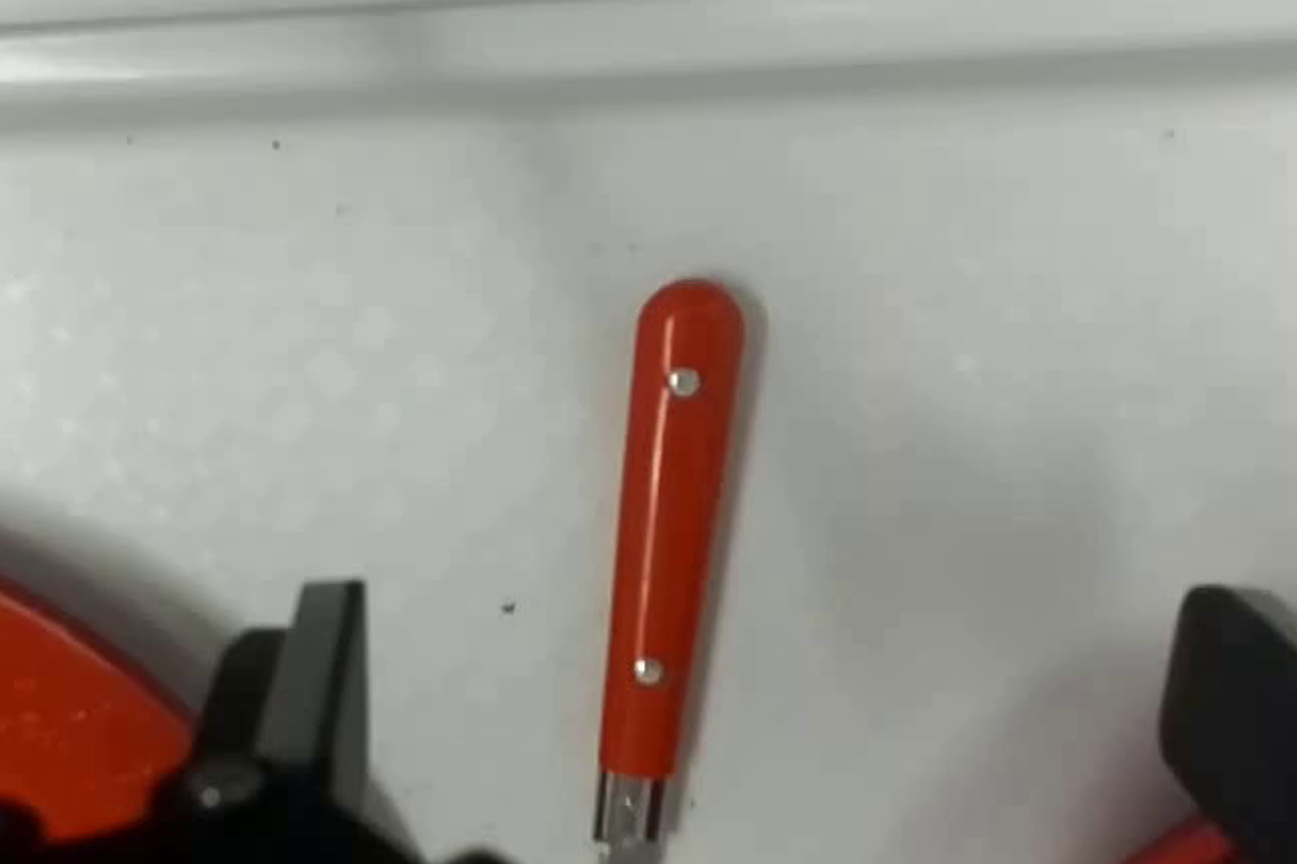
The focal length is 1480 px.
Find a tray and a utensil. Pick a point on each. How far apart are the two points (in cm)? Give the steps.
Tray: pixel (1007, 286), depth ≈ 24.9 cm
Utensil: pixel (673, 526), depth ≈ 25.4 cm
Gap across the image ≈ 6.9 cm
Depth gap = 25.4 - 24.9 = 0.5 cm
Total distance = √(gap across the image² + depth gap²) = √(6.9² + 0.5²) = 6.9 cm
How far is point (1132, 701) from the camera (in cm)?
26.0
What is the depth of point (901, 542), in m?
0.260
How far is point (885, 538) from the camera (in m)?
0.260
